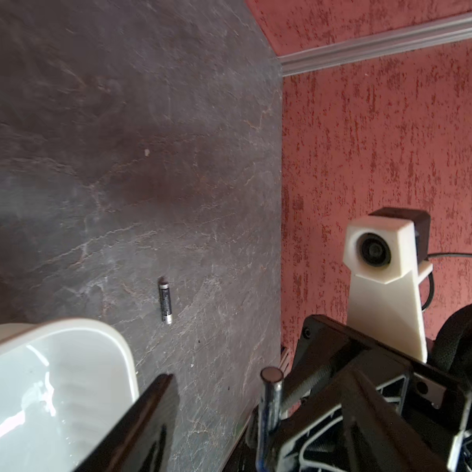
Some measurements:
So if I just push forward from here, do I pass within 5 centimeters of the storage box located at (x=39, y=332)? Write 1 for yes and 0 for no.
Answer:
0
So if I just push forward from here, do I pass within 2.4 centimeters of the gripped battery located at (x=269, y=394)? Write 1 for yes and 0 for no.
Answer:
1
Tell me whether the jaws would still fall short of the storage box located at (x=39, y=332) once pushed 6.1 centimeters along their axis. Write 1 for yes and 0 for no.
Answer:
0
